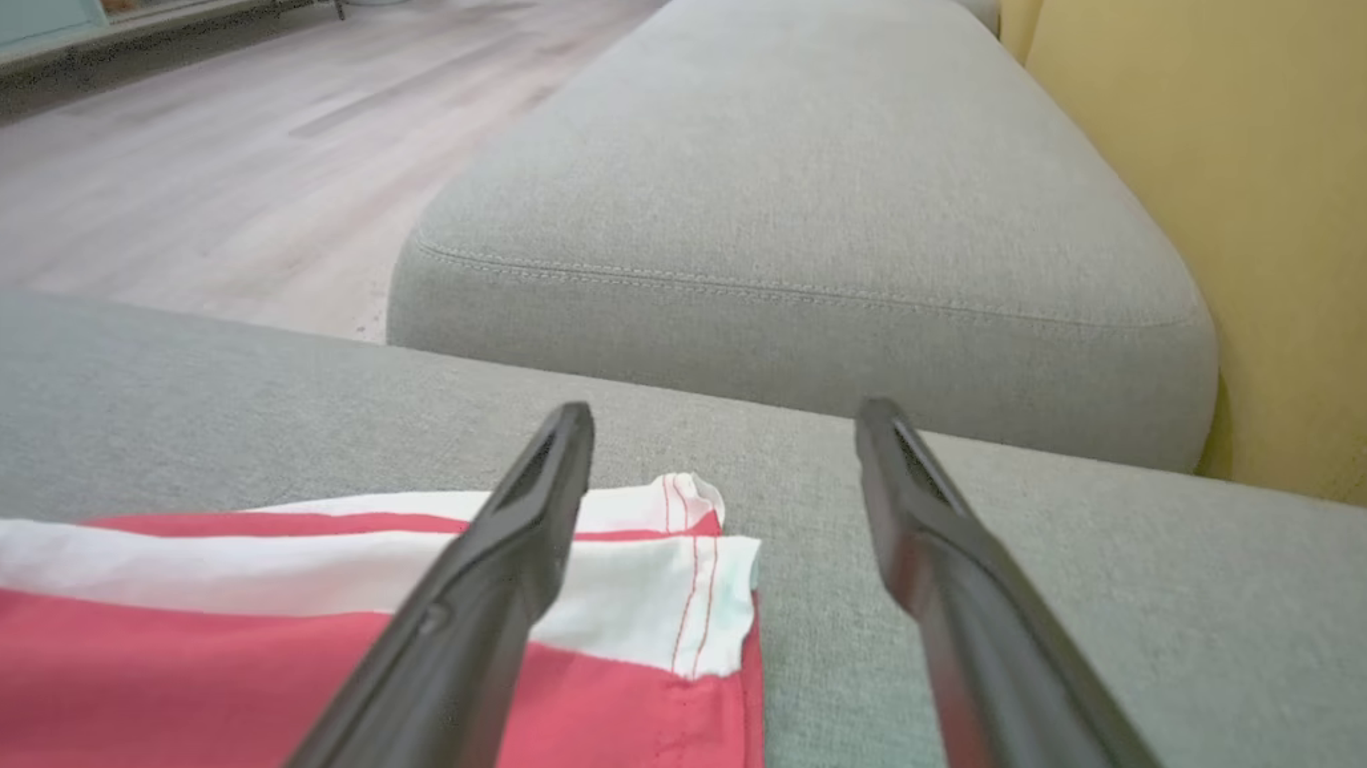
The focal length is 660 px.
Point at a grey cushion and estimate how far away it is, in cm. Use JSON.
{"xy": [799, 218], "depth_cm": 43.0}
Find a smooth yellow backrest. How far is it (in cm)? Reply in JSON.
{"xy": [1295, 55], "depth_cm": 41.1}
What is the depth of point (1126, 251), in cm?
43.1
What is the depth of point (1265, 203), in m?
0.417
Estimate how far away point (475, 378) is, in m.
0.266
